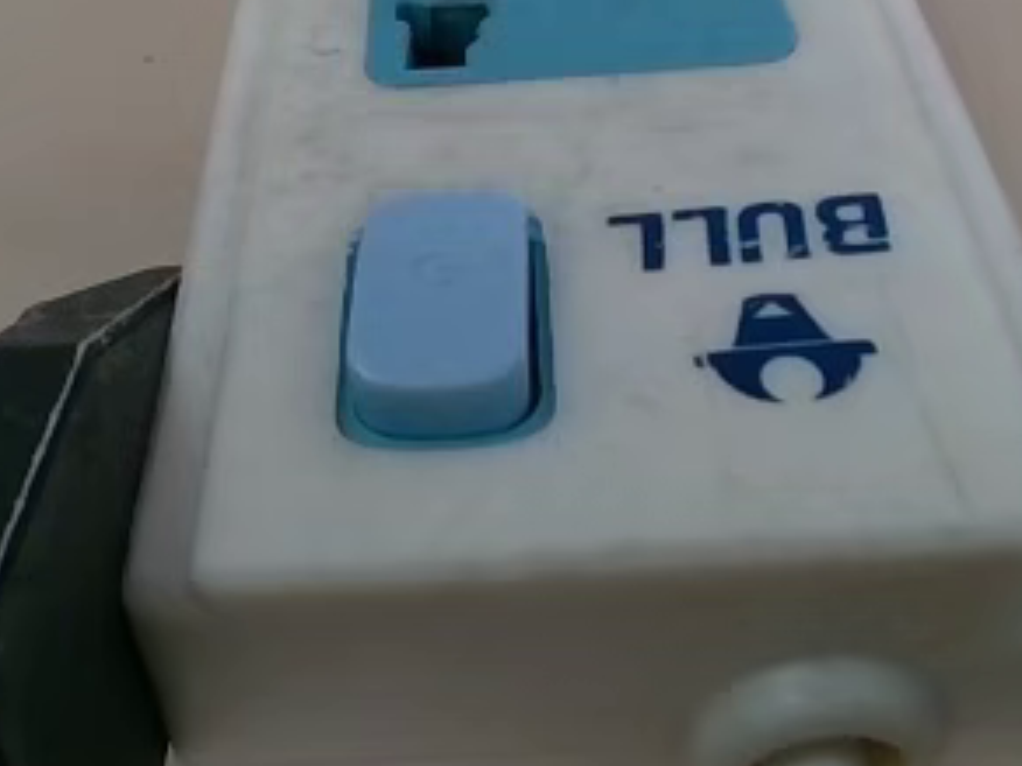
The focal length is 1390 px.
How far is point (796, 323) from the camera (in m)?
0.081
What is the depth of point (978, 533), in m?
0.070
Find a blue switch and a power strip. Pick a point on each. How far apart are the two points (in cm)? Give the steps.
Blue switch: at (449, 295), depth ≈ 8.0 cm
Power strip: at (635, 442), depth ≈ 7.5 cm
Offset in the image plane ≈ 1.3 cm
Depth offset = 8.0 - 7.5 = 0.5 cm
Straight-line distance = sqrt(offset in the image plane^2 + depth offset^2) = sqrt(1.3^2 + 0.5^2) = 1.4 cm
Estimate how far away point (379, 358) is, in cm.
7.6
